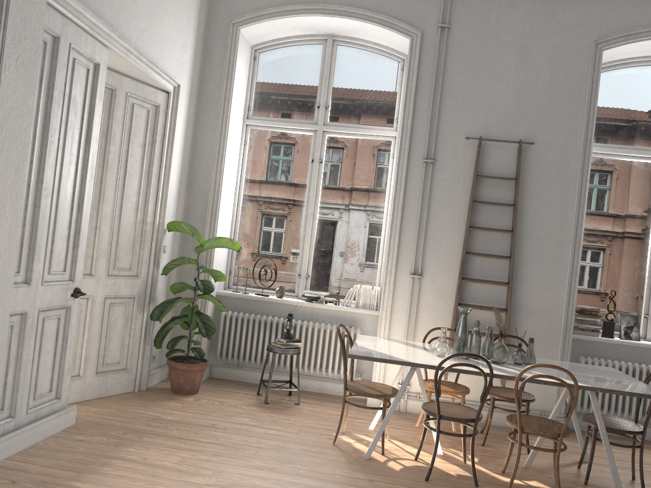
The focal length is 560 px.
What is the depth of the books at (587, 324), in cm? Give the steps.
Edges: (574, 323), (601, 323)
Real size ≈ 27.4 cm
Size in pixels = 601 - 574 = 27 px
Depth = focal length * real size / size in pixels = 560 * 27.4 / 27 = 568.3 cm
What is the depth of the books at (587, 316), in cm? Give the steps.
Edges: (574, 316), (600, 316)
Real size ≈ 26.5 cm
Size in pixels = 600 - 574 = 26 px
Depth = focal length * real size / size in pixels = 560 * 26.5 / 26 = 570.8 cm
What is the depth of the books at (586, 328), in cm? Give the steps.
Edges: (573, 327), (600, 329)
Real size ≈ 27.3 cm
Size in pixels = sqrt((600 - 573)^2 + (329 - 327)^2) = 27 px
Depth = focal length * real size / size in pixels = 560 * 27.3 / 27 = 566.2 cm
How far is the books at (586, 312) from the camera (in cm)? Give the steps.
Edges: (575, 311), (599, 312)
Real size ≈ 24.9 cm
Size in pixels = sqrt((599 - 575)^2 + (312 - 311)^2) = 24 px
Depth = focal length * real size / size in pixels = 560 * 24.9 / 24 = 581.0 cm
